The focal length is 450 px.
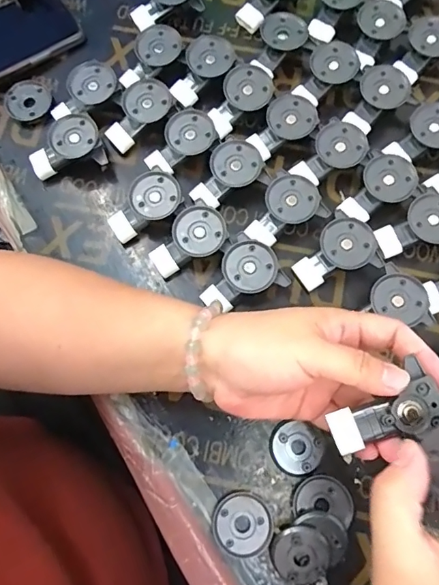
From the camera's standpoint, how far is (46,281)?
0.326m

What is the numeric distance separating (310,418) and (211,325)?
0.095 meters

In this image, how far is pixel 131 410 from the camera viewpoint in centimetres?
35.6

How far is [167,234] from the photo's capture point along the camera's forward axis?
0.394 m

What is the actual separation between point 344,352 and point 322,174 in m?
0.193

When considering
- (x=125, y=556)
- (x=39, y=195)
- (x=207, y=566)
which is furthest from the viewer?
(x=39, y=195)

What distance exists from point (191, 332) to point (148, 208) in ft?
0.471

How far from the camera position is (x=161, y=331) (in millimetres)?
283

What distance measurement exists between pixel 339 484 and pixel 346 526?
2.9cm

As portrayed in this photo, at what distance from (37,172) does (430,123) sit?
34.7cm

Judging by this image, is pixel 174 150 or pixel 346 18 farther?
pixel 346 18

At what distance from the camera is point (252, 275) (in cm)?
35.8

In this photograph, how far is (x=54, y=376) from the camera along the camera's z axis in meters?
0.326

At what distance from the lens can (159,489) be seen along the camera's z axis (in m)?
0.335

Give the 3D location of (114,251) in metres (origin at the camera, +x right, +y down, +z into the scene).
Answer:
(-0.091, -0.035, 0.389)

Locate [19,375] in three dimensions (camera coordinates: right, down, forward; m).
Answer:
(-0.149, 0.062, 0.333)

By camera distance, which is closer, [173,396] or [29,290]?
[29,290]

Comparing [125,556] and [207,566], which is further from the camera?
[125,556]

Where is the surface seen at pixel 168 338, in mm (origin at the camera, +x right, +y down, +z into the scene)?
(-32, 29, 279)

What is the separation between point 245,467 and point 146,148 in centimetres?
28.7

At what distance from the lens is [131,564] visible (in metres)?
0.362

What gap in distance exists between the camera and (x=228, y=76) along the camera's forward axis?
0.396 m

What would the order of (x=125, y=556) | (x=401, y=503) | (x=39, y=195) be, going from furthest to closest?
(x=39, y=195)
(x=125, y=556)
(x=401, y=503)
